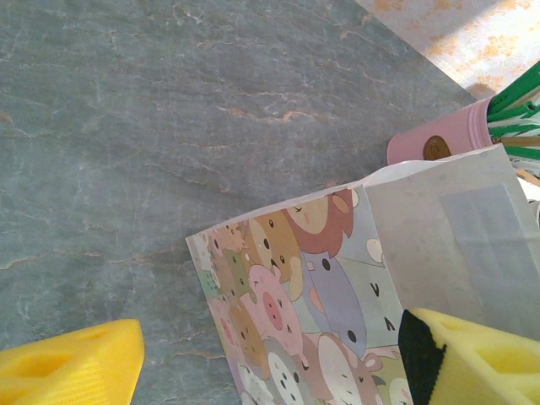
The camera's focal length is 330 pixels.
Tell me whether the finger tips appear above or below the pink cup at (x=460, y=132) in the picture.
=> In the picture, the finger tips are below the pink cup at (x=460, y=132).
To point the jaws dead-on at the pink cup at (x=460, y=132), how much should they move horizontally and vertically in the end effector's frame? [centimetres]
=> Move the gripper 24.6 centimetres right and 3.2 centimetres down.
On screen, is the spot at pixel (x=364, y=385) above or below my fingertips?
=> The spot at pixel (x=364, y=385) appears below the fingertips in the photo.
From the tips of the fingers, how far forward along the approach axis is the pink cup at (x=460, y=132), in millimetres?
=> Approximately 359 millimetres.
